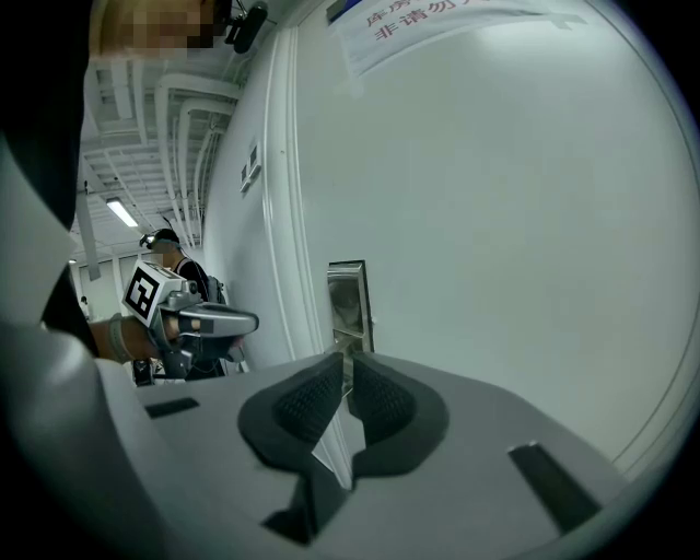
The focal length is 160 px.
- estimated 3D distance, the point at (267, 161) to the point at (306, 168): 5.5 inches.
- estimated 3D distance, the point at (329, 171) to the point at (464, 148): 7.6 inches.
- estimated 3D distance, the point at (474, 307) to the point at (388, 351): 5.2 inches.
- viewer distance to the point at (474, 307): 5.6 inches.
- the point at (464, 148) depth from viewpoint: 4.6 inches.
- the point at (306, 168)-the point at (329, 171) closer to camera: The point at (329, 171).
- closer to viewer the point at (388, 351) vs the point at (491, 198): The point at (491, 198).
